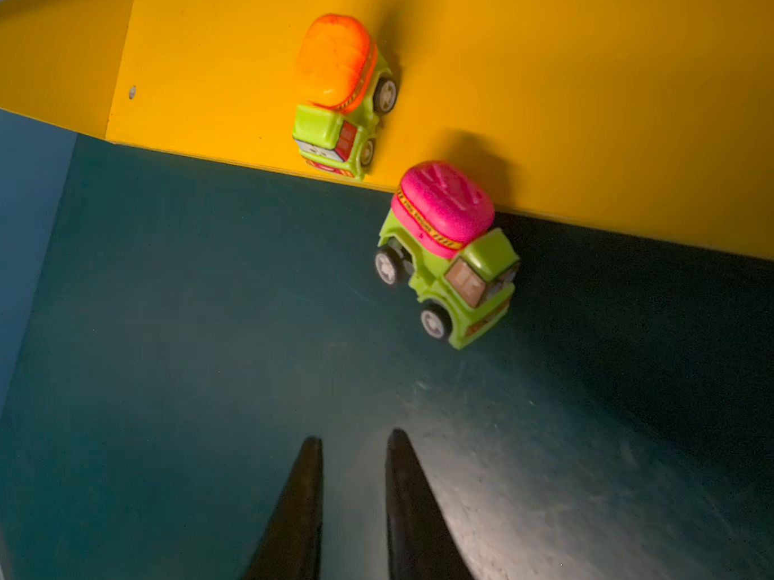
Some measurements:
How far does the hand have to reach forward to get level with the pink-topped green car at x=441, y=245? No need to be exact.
~38 mm
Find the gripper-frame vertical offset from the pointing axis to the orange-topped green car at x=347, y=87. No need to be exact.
up: 74 mm
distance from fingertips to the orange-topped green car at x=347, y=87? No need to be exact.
~110 mm
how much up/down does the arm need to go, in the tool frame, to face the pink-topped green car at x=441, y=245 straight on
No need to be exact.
up: 38 mm
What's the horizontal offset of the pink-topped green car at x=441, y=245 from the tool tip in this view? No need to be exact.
right: 28 mm
